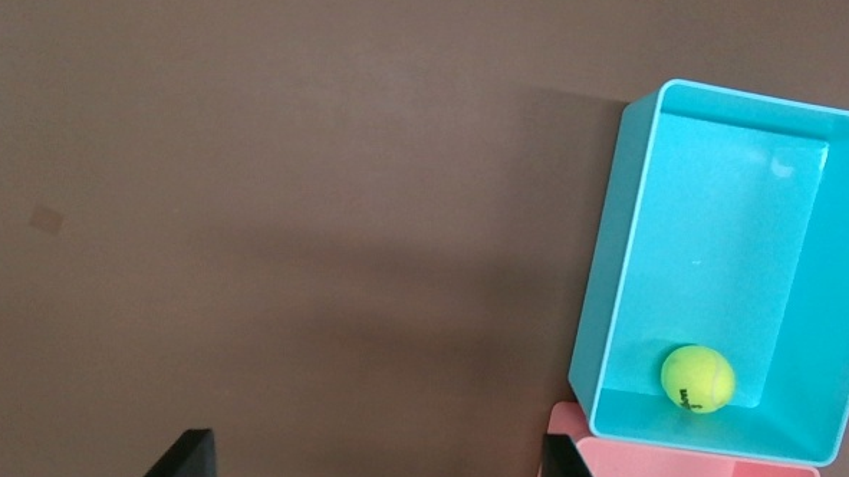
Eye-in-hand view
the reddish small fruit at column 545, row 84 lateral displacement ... Reddish small fruit not found
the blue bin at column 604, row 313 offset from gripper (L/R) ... Right 0.186 meters
